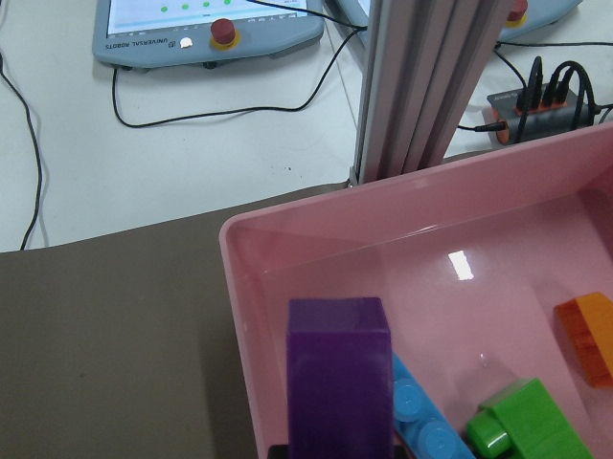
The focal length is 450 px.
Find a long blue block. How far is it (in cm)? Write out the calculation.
Location: (420, 421)
Endpoints: (399, 433), (435, 405)
Span in the image = √((435 − 399)² + (433 − 405)²) = 46 px
Real span ≈ 3.2 cm
Depth = focal length × real span ÷ span in the image = 450 × 3.2 ÷ 46 = 31.3 cm
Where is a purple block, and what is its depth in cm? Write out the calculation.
Location: (341, 378)
Endpoints: (287, 378), (392, 378)
Span in the image = 392 − 287 = 105 px
Real span ≈ 2.6 cm
Depth = focal length × real span ÷ span in the image = 450 × 2.6 ÷ 105 = 11.1 cm
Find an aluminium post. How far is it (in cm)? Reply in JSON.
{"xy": [431, 76], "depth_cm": 24.5}
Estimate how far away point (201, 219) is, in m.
0.392
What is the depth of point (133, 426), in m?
0.335
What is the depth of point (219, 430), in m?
0.331
